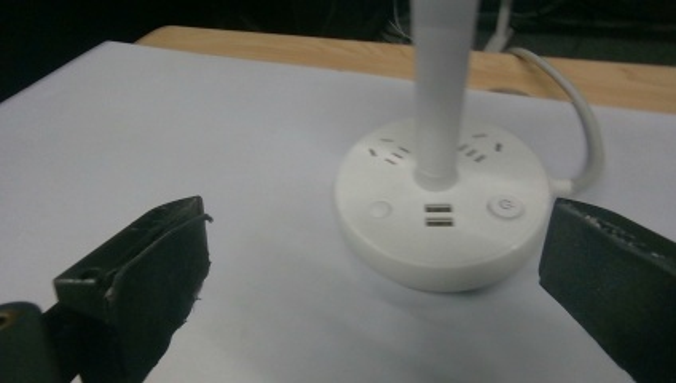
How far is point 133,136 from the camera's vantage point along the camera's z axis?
327mm

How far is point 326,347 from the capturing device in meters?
0.172

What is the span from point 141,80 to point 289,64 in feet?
0.596

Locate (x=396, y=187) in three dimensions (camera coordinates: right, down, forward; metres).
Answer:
(0.033, -0.002, 0.193)

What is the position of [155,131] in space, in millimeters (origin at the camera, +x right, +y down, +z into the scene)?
(-172, -56, 326)

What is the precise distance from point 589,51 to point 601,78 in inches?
56.90

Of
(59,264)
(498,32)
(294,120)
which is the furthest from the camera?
(498,32)

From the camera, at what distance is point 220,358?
176 mm

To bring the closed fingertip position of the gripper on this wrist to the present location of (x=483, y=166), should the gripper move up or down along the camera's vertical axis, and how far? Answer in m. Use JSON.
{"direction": "up", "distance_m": 0.020}

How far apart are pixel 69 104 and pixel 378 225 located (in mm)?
407

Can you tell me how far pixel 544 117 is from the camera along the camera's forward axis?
0.254 meters

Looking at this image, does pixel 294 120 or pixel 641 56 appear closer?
pixel 294 120

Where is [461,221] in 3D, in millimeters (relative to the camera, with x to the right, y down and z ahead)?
(62, 15, 172)

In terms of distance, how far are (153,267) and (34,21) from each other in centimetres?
77.5

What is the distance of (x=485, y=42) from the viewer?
1.615 m

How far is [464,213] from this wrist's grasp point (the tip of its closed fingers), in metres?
0.083

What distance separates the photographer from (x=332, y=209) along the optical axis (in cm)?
22.8

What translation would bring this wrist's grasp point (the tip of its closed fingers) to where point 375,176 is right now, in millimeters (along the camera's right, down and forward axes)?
(13, -15, 90)

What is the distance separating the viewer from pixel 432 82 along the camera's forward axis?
0.468 ft

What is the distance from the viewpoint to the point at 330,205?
0.231 m

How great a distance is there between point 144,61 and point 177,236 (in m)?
0.457

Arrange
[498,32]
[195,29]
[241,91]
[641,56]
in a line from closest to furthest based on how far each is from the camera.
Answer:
[241,91], [195,29], [641,56], [498,32]

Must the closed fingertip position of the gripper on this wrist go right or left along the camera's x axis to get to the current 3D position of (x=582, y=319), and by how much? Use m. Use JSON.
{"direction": "right", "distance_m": 0.047}

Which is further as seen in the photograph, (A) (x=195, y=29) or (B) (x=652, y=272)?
(A) (x=195, y=29)

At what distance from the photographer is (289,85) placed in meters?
0.341

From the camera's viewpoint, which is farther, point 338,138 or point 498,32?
point 498,32

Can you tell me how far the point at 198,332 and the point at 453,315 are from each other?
135mm
